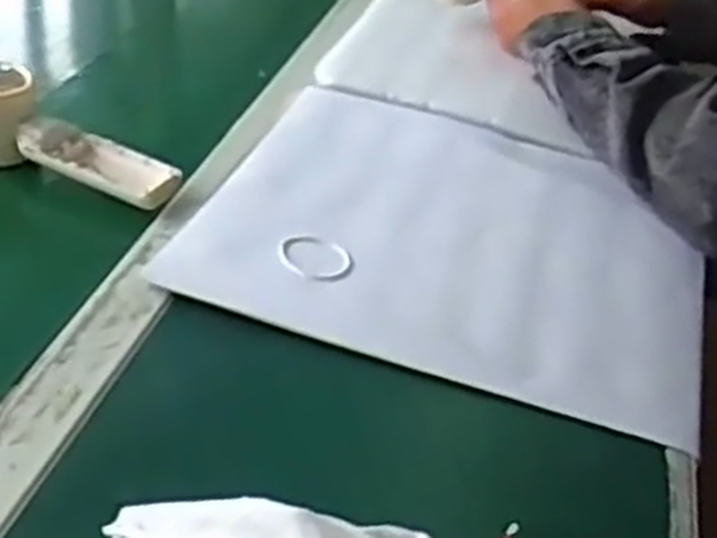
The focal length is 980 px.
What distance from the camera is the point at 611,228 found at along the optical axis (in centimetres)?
68.1

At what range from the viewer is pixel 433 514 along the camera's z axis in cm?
48.3

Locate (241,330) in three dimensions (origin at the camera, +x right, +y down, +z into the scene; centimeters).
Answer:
(-6.6, 3.5, 54.8)

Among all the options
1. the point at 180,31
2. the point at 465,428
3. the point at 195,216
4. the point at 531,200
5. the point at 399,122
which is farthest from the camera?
the point at 180,31

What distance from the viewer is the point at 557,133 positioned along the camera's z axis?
0.785 m

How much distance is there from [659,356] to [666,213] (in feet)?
0.506

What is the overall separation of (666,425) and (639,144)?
25.5cm

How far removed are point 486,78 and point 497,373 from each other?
1.202ft

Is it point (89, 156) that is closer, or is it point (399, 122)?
point (89, 156)

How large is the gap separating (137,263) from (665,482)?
31.7 cm

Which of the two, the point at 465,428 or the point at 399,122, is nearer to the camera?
the point at 465,428

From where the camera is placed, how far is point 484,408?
535mm

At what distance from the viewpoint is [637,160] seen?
707mm

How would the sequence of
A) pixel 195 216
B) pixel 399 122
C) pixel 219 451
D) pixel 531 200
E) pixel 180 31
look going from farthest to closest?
pixel 180 31, pixel 399 122, pixel 531 200, pixel 195 216, pixel 219 451

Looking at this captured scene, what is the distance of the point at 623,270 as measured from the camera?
646 millimetres

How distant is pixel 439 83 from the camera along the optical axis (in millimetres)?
829

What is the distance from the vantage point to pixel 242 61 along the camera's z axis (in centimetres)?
176.3

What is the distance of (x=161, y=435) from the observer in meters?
0.475

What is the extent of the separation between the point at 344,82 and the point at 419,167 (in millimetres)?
152

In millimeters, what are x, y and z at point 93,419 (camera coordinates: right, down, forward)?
(-129, 73, 472)

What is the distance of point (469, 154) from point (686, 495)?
1.066 ft

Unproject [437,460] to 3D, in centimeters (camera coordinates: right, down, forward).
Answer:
(4.1, 10.0, 50.7)

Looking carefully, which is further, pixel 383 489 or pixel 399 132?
pixel 399 132
